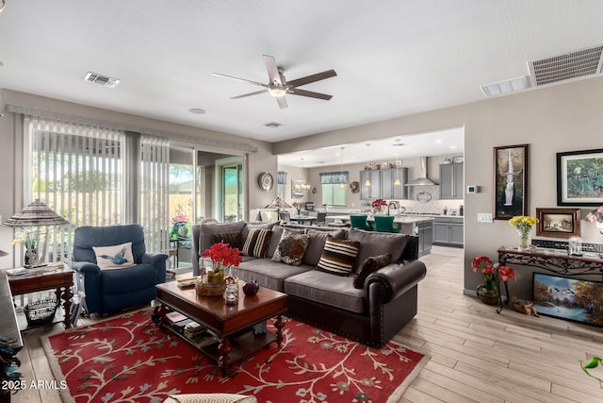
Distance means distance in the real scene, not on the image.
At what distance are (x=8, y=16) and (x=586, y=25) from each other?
450 centimetres

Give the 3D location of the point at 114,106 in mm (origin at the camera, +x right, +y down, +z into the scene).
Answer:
(-2779, -1414, 4355)

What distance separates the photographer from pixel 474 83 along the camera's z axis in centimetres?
349

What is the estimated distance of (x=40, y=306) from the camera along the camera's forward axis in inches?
127

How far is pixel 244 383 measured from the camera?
7.05 feet

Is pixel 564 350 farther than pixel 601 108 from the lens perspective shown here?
No

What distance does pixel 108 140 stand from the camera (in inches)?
180

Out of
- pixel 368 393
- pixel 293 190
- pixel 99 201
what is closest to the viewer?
pixel 368 393

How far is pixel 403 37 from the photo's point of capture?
252 cm

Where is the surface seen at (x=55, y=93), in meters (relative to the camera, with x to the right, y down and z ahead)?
(-3.24, -1.41, 3.86)

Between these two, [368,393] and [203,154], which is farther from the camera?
[203,154]

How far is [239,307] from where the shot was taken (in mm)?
2359

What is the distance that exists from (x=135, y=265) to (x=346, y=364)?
9.52ft

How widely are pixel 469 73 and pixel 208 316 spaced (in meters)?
3.59

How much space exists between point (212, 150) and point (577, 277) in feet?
19.5

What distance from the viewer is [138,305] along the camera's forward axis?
144 inches

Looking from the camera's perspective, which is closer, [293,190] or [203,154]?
[203,154]

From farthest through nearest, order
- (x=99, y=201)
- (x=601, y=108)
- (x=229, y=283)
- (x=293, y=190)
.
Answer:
1. (x=293, y=190)
2. (x=99, y=201)
3. (x=601, y=108)
4. (x=229, y=283)

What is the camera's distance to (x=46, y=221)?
3129 millimetres

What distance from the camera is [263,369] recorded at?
233cm

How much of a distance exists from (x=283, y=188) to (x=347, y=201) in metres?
2.53

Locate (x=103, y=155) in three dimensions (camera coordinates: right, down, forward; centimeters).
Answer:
(-305, -71, 450)

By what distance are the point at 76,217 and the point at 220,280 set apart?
302cm
